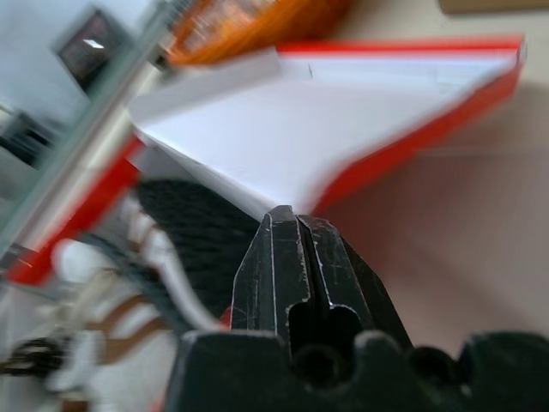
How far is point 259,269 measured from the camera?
67mm

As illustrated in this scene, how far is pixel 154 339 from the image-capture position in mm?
147

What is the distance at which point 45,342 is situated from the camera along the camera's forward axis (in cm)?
18.6

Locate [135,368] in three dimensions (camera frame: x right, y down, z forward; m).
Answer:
(-0.060, 0.073, 0.146)

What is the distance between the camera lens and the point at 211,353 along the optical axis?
47 millimetres

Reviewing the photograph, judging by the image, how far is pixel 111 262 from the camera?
0.187m

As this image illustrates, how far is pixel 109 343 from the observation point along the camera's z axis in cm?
15.3

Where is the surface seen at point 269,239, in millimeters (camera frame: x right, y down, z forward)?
(0, 8, 73)

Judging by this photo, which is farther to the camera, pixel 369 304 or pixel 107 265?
pixel 107 265

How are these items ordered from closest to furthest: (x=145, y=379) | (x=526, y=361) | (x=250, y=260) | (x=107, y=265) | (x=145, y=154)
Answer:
(x=526, y=361), (x=250, y=260), (x=145, y=379), (x=107, y=265), (x=145, y=154)

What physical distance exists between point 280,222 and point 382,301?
0.028 meters

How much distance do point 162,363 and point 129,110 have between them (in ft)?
0.533

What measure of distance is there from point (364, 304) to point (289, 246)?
0.019m

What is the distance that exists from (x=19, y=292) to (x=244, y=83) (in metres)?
0.215

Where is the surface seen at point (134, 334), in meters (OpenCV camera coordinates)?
(-0.062, 0.060, 0.152)

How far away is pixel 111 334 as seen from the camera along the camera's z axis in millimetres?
155

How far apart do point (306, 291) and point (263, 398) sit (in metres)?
0.022

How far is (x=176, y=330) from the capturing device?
0.143 m

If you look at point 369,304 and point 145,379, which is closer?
point 369,304

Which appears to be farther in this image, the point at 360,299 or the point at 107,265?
the point at 107,265

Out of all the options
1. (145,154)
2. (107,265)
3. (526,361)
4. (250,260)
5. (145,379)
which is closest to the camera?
(526,361)

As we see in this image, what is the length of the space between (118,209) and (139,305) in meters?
0.093

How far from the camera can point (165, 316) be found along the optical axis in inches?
5.91
